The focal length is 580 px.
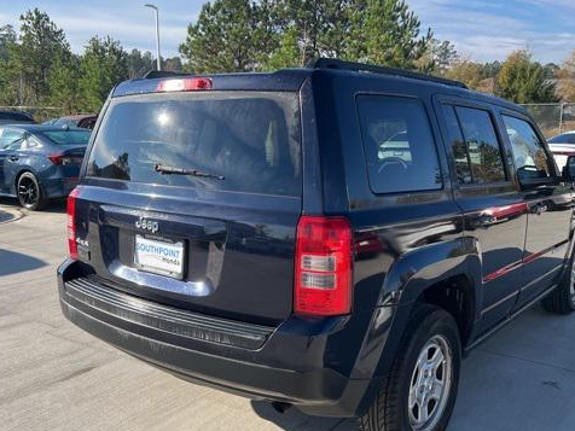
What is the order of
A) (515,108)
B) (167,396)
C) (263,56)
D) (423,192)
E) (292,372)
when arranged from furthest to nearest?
1. (263,56)
2. (515,108)
3. (167,396)
4. (423,192)
5. (292,372)

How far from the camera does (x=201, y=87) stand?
286 cm

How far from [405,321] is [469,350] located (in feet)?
3.11

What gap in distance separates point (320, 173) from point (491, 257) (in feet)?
5.14

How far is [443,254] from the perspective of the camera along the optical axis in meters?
2.89

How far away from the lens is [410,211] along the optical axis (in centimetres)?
274

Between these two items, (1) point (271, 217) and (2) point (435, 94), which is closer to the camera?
(1) point (271, 217)

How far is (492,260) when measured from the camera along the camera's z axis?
3467 millimetres

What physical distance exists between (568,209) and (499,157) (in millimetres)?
1367

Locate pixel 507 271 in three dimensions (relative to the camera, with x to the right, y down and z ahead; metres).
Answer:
(1.43, 0.36, 3.73)

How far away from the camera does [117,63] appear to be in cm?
4387

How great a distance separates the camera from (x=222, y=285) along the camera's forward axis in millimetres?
2572

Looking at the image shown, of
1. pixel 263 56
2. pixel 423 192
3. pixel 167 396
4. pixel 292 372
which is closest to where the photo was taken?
pixel 292 372

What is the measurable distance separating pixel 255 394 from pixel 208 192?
929 mm

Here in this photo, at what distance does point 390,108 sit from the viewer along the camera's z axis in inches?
113

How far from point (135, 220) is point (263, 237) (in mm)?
793

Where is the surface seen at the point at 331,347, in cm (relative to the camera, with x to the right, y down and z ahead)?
(18, 54, 235)

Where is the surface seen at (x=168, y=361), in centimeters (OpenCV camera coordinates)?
(-56, 68, 271)

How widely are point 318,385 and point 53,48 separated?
51.6 metres

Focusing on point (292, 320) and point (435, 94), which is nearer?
point (292, 320)

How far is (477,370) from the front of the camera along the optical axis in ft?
13.2

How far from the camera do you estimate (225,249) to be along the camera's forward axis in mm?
2562

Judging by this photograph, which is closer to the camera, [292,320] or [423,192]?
[292,320]
